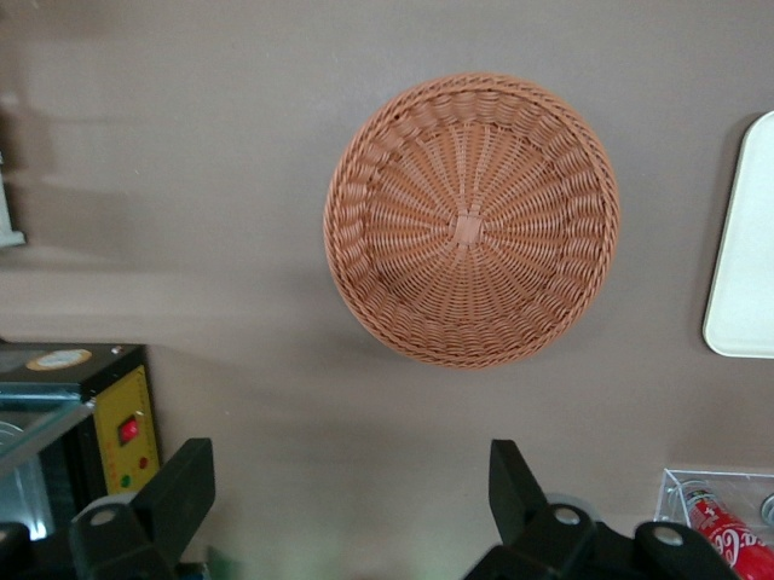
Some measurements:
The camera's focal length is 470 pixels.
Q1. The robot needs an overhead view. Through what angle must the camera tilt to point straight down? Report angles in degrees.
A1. 14 deg

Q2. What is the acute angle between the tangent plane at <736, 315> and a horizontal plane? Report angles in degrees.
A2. 1 deg

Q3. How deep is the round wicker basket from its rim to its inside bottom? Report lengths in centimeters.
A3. 4.5 cm

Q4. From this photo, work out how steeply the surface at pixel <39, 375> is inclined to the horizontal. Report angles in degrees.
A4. 87 deg

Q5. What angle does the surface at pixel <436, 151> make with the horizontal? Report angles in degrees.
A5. 1 deg

